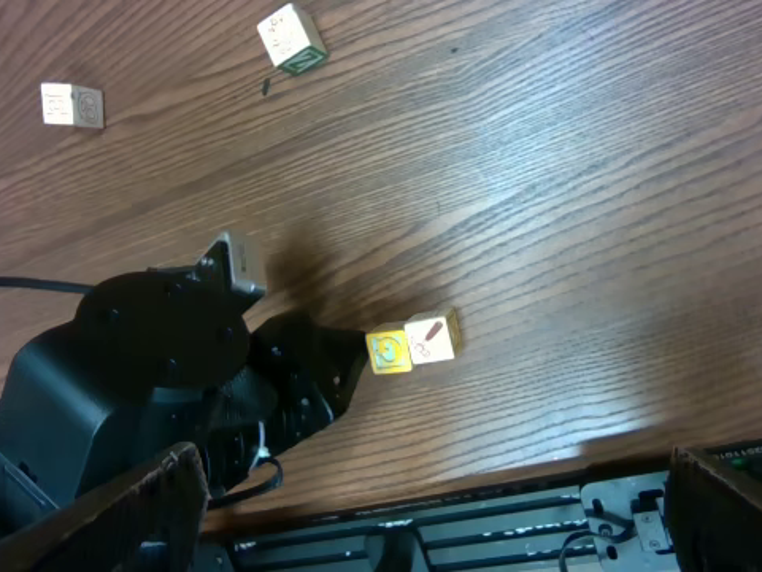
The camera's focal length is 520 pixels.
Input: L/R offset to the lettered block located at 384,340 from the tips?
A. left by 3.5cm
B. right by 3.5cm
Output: A
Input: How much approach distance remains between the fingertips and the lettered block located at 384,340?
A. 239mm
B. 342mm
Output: A
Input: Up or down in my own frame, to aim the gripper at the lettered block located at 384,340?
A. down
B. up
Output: A
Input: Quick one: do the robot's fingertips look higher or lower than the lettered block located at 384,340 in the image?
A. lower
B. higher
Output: A
